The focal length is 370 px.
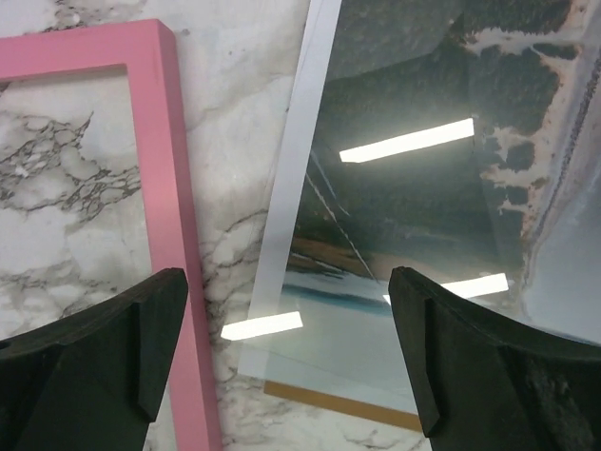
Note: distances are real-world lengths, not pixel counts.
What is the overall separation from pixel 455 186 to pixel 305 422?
166 millimetres

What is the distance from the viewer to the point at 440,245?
0.205m

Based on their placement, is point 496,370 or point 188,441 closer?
point 496,370

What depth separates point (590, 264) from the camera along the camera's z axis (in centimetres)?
20.0

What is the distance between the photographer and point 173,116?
0.652ft

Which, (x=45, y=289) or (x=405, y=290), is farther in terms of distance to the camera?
(x=45, y=289)

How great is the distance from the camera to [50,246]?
22.9 cm

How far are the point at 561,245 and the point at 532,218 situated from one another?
0.074 ft

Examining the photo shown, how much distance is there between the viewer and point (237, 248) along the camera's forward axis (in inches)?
8.63

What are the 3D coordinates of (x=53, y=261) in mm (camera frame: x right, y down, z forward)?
(-153, 22, 230)

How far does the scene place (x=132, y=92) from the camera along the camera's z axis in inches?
7.62

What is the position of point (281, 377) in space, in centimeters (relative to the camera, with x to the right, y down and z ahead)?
(-1.2, 9.0, 22.0)

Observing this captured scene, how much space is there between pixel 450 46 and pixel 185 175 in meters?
0.158

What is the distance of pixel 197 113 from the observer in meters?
0.212

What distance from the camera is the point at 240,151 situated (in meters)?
0.212

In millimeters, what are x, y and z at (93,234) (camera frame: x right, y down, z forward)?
(-125, 5, 226)

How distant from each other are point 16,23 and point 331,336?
0.840 feet

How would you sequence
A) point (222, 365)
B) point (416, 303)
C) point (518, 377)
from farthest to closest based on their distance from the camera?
point (222, 365), point (416, 303), point (518, 377)

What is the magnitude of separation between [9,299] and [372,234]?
0.230 m

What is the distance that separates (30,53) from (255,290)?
0.576 feet

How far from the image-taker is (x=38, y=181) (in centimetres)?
22.5

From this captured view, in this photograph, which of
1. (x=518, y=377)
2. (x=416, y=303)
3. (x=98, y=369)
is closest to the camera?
(x=518, y=377)

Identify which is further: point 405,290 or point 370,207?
point 370,207
